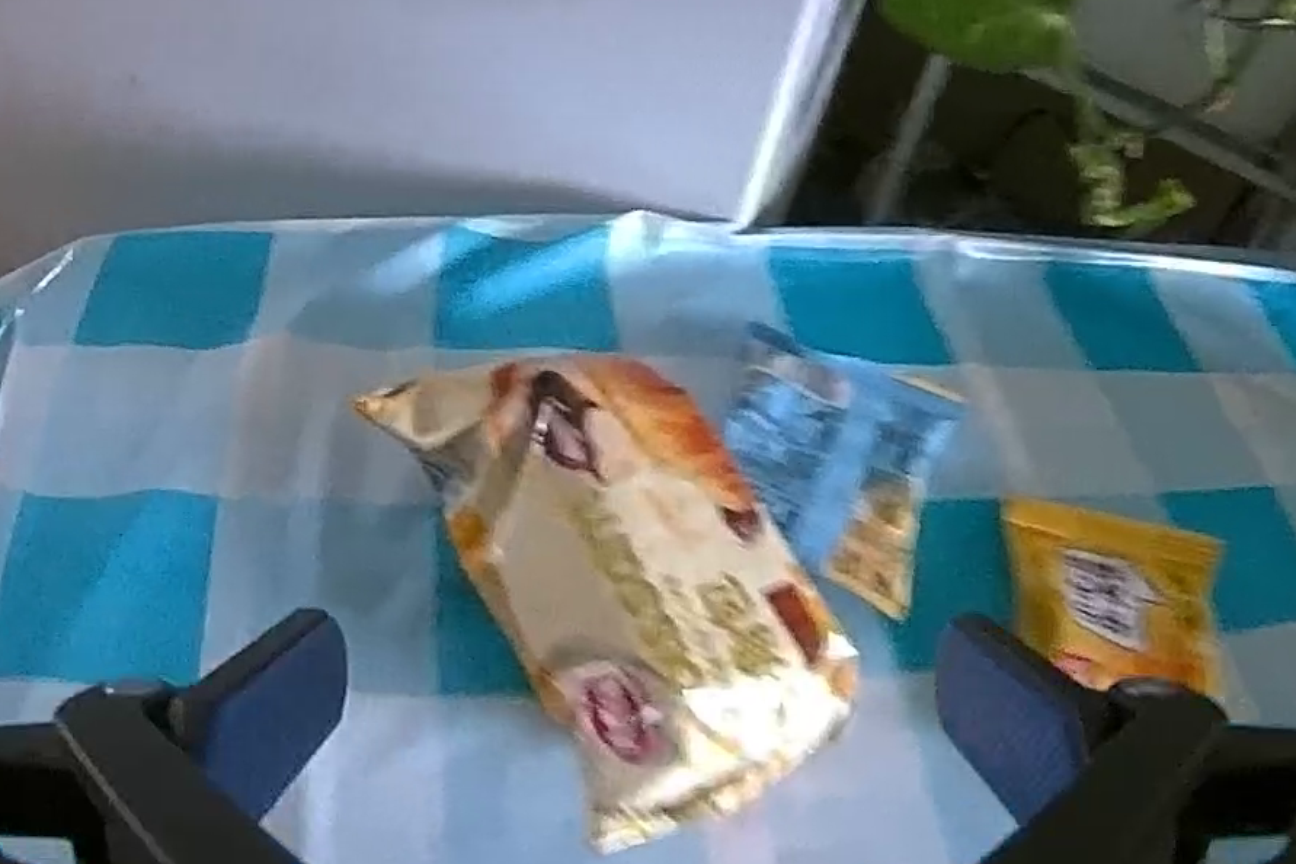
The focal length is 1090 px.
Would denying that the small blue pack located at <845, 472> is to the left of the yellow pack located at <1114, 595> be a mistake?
Yes.
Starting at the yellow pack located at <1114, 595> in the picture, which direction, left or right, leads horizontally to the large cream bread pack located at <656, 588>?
Left.
